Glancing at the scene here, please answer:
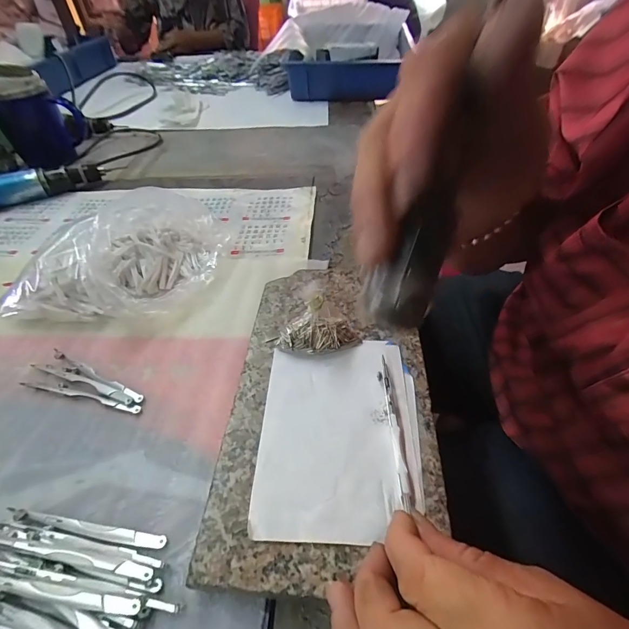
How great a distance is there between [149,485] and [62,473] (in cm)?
6.5

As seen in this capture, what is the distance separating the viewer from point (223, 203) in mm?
499

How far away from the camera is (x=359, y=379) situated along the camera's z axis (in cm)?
25.2

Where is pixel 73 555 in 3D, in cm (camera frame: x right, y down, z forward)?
(-13.6, 13.7, 20.4)

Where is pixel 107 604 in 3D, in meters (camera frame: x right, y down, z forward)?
(-0.106, 0.149, 0.185)

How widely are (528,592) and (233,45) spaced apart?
5.847 feet

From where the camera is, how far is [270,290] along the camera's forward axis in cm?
32.3

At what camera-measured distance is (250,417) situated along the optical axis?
0.237m

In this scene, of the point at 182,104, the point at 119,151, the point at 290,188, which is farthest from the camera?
the point at 182,104

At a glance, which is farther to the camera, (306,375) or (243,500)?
(306,375)

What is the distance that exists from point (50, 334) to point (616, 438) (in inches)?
18.62

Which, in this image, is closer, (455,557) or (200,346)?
(455,557)

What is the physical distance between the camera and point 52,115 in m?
0.580

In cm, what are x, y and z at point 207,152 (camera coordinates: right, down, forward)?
(-19.2, -29.0, 64.7)

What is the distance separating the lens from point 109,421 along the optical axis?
272 mm

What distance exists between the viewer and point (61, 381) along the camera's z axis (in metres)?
0.295

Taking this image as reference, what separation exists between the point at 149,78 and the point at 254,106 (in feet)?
1.285

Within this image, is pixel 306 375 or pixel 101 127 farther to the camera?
pixel 101 127

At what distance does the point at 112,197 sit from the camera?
0.525 m

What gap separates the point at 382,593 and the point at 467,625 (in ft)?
0.108

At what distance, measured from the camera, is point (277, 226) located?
44.7 centimetres

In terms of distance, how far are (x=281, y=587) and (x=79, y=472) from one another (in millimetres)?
166

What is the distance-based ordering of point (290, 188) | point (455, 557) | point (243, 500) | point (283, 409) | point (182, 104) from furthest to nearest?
point (182, 104) → point (290, 188) → point (283, 409) → point (243, 500) → point (455, 557)
